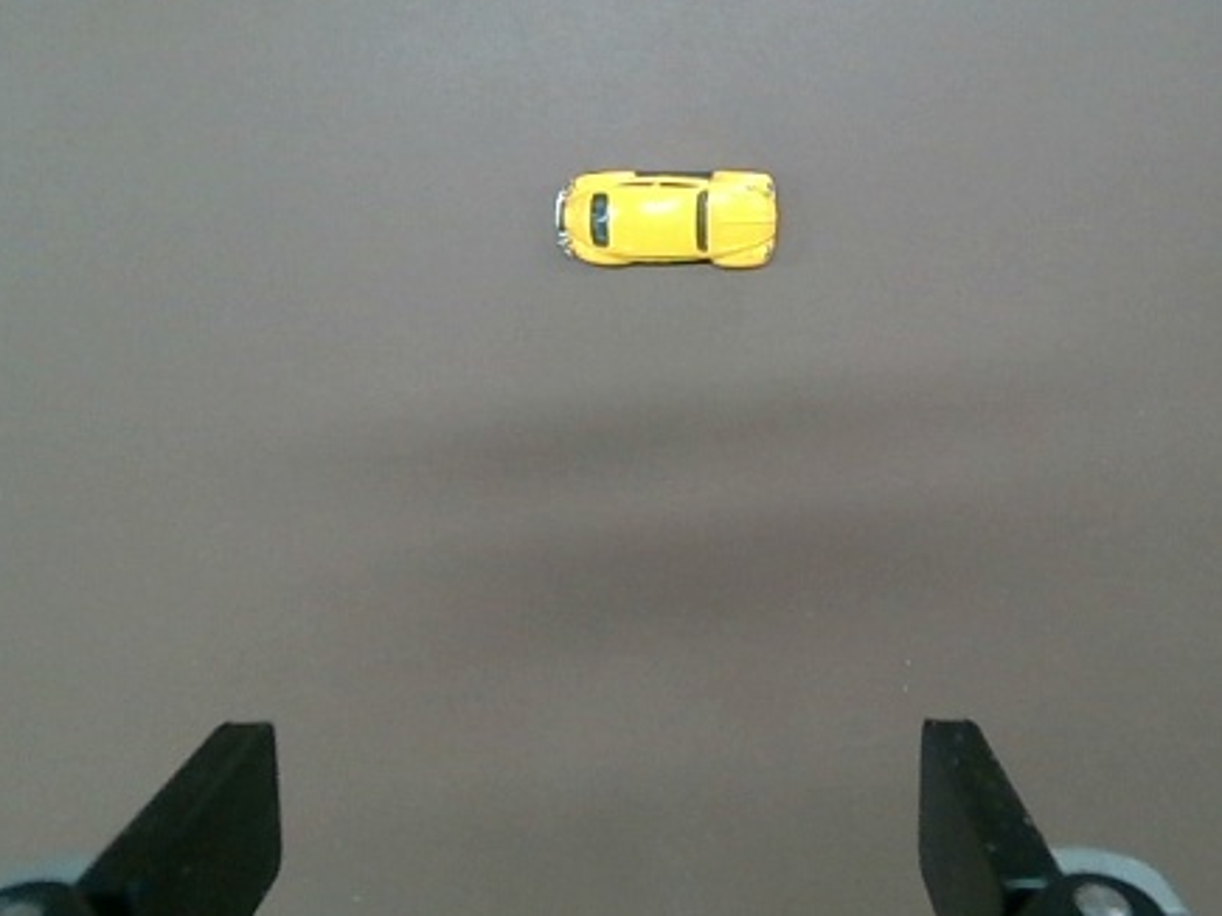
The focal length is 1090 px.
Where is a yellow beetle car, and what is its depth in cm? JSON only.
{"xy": [622, 220], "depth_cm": 52.3}
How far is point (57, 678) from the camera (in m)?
0.592
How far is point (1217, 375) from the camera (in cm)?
56.6
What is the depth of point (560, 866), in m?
0.612
